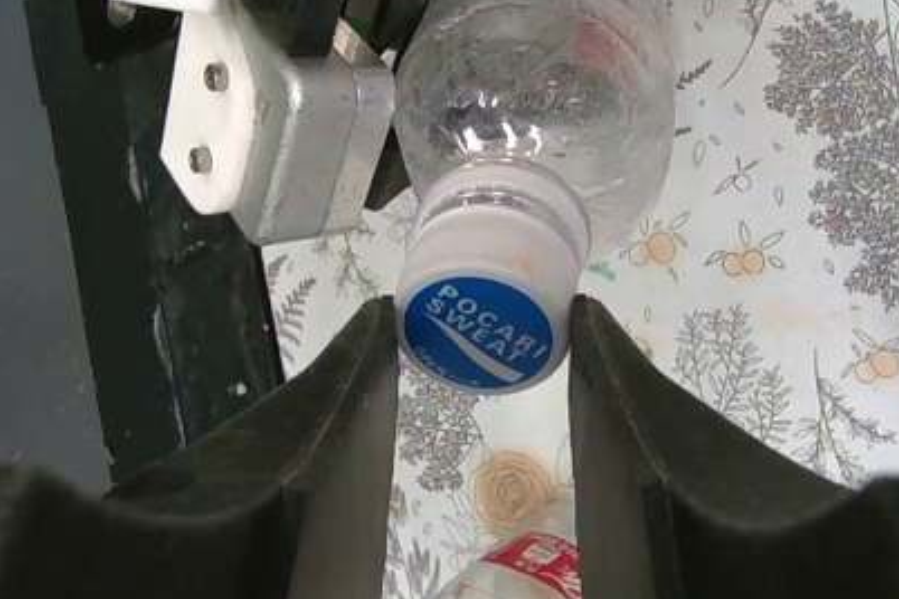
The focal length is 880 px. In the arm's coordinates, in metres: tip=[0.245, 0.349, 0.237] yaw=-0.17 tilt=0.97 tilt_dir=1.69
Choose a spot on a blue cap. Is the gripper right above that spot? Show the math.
Blue cap: pixel (488, 338)
Going straight down, the gripper lands at: (486, 319)
Gap right in the image ≈ 0.005 m
Gap up in the image ≈ -0.002 m
Image right, in the arm's axes = (cos(yaw), sin(yaw)) = (cos(-0.17), sin(-0.17)) = (0.986, -0.169)
Image up, in the arm's axes = (-sin(yaw), cos(yaw)) = (0.169, 0.986)
Move = gap right × image right + gap up × image up = 0.005 × (0.986, -0.169) + (-0.002) × (0.169, 0.986) = (0.005, -0.003) m
Target = tip + move = (0.245, 0.349) + (0.005, -0.003) = (0.250, 0.346) m
Length of the move = √(0.005² + (-0.003)²) = 0.006 m
Lined up (within 0.02 m)? 0.006 < 0.02, so yes
